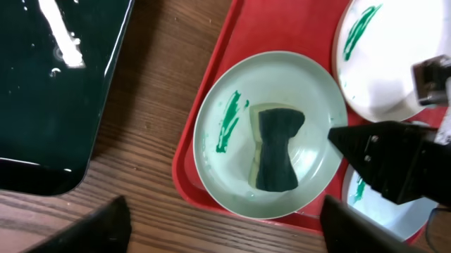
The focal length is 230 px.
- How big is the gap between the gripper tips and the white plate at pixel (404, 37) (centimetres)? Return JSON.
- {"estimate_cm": 33.7}
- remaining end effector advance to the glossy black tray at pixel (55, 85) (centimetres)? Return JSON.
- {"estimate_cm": 12.1}
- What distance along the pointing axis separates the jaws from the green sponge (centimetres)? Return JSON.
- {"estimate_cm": 14.3}
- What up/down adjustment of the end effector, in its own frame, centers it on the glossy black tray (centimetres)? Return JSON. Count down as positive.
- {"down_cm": -1.8}
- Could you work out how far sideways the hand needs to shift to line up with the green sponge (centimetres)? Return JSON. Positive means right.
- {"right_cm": 5.4}
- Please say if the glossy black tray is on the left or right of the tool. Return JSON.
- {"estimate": "left"}
